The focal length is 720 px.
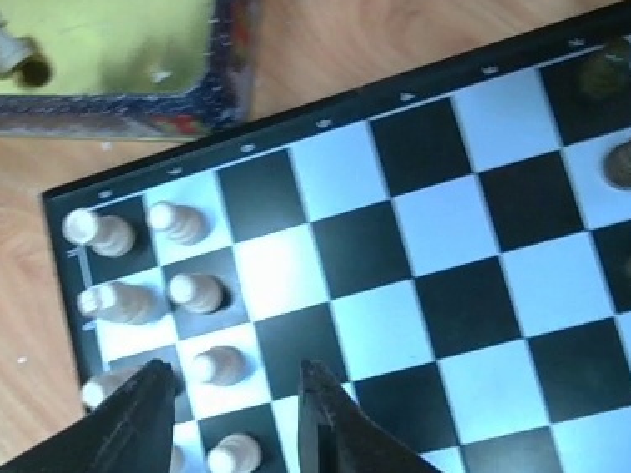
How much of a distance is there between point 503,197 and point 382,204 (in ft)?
0.145

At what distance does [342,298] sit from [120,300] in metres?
0.083

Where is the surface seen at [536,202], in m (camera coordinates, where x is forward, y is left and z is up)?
(0.268, -0.080, 0.012)

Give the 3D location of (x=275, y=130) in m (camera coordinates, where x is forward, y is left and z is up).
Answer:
(0.288, 0.016, 0.042)

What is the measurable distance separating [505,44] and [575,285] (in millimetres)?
94

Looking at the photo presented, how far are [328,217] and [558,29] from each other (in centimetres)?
10.9

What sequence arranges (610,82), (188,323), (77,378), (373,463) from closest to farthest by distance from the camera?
(373,463)
(610,82)
(188,323)
(77,378)

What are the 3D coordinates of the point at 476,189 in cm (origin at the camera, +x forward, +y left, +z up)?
(27.2, -5.9, 1.7)

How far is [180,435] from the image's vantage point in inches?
10.88

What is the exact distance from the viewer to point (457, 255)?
0.270 meters

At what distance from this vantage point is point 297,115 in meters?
0.288

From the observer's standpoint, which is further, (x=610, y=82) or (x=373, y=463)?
(x=610, y=82)

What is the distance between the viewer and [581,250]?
0.263m

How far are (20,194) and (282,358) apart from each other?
0.480 feet

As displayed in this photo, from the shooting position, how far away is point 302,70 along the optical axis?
307 mm

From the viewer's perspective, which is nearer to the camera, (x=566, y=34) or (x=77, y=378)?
(x=566, y=34)

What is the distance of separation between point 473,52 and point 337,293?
0.105 meters

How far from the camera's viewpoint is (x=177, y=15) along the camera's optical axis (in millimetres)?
315

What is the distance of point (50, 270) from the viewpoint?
313 millimetres

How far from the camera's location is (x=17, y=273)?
31.5cm

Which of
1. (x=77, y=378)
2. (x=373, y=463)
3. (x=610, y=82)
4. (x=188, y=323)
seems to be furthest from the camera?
(x=77, y=378)

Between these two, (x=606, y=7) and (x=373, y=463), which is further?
(x=606, y=7)

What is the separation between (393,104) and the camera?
0.283 meters
